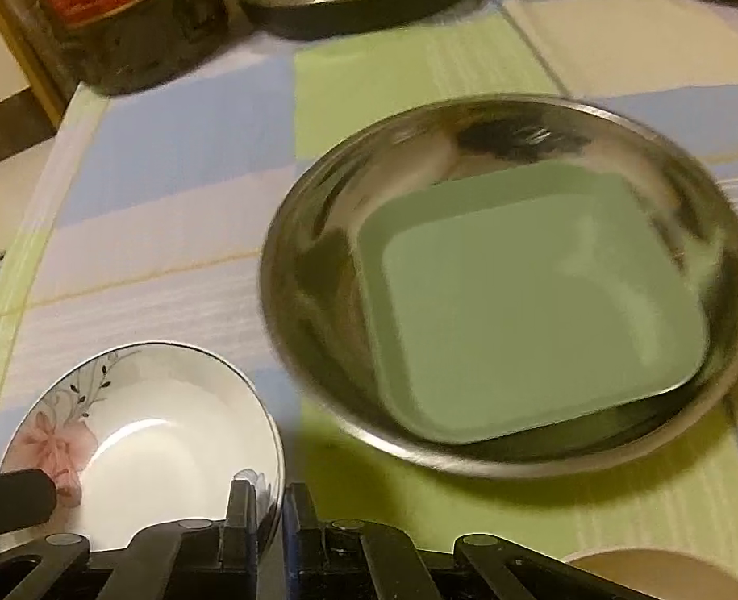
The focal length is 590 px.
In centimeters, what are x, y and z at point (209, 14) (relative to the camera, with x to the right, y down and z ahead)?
(-12.9, -25.3, 47.4)

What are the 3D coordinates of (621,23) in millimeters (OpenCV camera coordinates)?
(195, -206, 392)

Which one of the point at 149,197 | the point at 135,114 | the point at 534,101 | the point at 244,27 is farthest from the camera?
the point at 244,27

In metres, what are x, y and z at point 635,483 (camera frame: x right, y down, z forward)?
(0.101, 0.064, 0.201)

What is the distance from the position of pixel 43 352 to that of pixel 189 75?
282mm

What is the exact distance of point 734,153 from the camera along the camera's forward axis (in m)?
0.29

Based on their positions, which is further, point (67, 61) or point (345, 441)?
point (67, 61)

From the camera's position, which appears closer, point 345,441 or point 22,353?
point 345,441

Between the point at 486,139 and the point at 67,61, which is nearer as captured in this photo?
the point at 486,139

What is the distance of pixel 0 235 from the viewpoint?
1004 millimetres

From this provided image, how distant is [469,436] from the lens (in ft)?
0.70

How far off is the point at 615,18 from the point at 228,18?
0.33 meters

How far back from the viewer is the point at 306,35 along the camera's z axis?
1.510 feet

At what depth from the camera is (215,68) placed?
470mm

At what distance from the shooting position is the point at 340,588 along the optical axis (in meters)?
0.09

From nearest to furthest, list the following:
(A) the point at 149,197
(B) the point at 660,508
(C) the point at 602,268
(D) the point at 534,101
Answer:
(B) the point at 660,508, (C) the point at 602,268, (D) the point at 534,101, (A) the point at 149,197

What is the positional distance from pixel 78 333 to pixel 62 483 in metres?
0.16

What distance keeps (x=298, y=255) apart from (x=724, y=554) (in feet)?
0.70

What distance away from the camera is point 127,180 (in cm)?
39.3

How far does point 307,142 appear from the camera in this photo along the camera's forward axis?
372 millimetres

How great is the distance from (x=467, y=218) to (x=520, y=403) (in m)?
0.10

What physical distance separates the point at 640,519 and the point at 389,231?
0.576ft

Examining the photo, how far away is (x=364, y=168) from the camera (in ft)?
0.97
